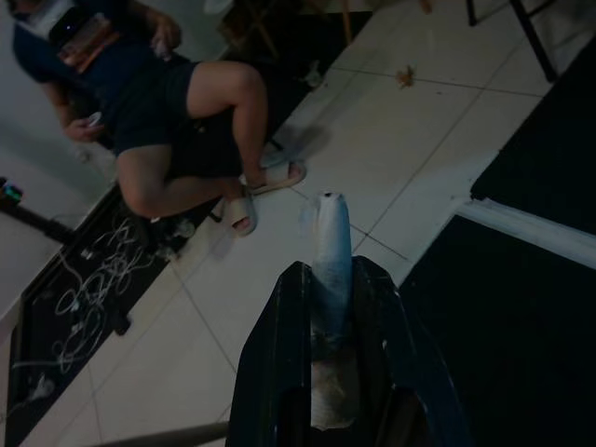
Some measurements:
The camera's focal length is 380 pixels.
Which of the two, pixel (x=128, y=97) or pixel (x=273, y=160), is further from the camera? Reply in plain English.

Pixel (x=273, y=160) sits farther back.

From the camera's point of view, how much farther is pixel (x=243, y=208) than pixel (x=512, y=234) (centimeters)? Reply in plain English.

My estimate is 47.8 cm.

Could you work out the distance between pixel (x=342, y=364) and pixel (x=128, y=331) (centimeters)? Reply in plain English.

Just about 140.0 cm.

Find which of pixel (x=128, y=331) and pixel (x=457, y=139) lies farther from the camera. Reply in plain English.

The more distant is pixel (x=128, y=331).

